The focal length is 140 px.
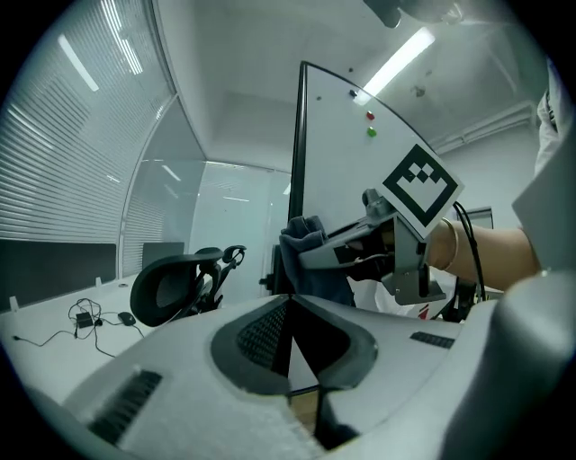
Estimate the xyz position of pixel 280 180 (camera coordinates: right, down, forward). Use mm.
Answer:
(-132, -858, 2219)

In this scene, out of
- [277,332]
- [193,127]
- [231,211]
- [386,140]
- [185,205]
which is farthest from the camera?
[231,211]

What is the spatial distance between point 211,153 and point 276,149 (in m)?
1.106

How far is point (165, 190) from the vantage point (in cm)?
108.6

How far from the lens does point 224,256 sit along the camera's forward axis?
3.004 ft

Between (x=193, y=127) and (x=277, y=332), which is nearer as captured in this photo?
(x=277, y=332)

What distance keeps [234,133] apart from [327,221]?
263.1 centimetres

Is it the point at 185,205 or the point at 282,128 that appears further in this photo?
the point at 282,128

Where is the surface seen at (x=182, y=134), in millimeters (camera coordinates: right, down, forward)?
(-1182, -1080, 1096)

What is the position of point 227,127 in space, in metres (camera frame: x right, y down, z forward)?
(-1.078, -1.840, 1.945)

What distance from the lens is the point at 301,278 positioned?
0.529 feet

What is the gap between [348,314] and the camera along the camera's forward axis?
7.1 centimetres

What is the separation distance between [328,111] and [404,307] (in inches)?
21.00

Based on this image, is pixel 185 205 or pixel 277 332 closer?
pixel 277 332

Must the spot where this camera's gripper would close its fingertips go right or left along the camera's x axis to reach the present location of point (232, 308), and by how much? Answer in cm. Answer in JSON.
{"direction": "left", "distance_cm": 4.5}

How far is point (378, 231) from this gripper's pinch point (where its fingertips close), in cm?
9.7

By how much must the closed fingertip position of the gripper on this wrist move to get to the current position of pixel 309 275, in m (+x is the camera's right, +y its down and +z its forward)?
(0.018, 0.001, 0.050)

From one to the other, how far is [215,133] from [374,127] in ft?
8.407

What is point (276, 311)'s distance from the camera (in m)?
0.087

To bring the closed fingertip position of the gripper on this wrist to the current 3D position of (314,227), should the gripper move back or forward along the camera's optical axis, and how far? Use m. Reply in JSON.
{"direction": "forward", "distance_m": 0.064}

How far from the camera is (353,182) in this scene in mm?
252

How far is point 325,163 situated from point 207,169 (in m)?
2.376

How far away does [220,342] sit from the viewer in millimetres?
47

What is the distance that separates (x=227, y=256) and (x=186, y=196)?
4.197 ft

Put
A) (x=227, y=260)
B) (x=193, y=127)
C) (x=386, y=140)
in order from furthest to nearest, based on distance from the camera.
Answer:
(x=193, y=127) → (x=227, y=260) → (x=386, y=140)

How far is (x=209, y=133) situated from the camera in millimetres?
1666

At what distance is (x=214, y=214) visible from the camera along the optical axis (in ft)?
6.247
